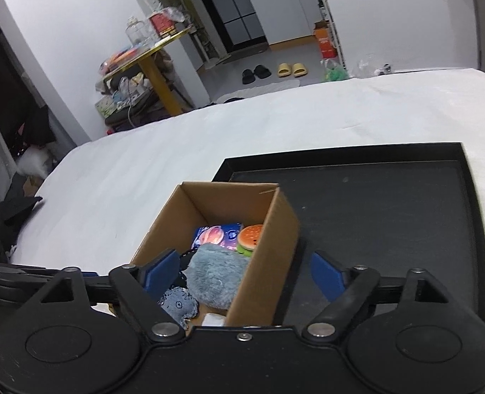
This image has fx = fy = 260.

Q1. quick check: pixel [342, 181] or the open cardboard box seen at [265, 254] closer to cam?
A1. the open cardboard box seen at [265, 254]

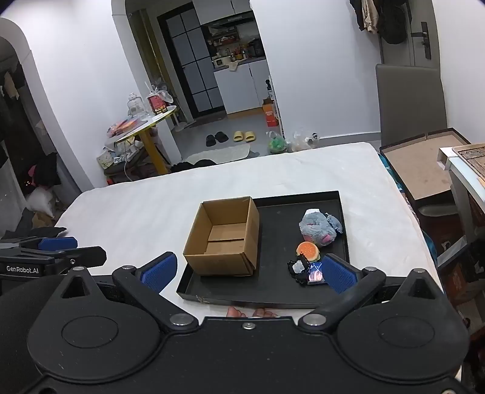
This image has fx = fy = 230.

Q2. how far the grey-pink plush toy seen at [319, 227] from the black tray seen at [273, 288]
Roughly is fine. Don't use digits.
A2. seventeen centimetres

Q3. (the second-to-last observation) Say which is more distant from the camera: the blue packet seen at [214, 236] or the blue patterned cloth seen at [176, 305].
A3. the blue packet

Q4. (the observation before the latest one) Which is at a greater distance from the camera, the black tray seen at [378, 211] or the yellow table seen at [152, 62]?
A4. the yellow table

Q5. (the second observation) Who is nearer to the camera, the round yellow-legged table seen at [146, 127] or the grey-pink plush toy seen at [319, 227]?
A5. the grey-pink plush toy

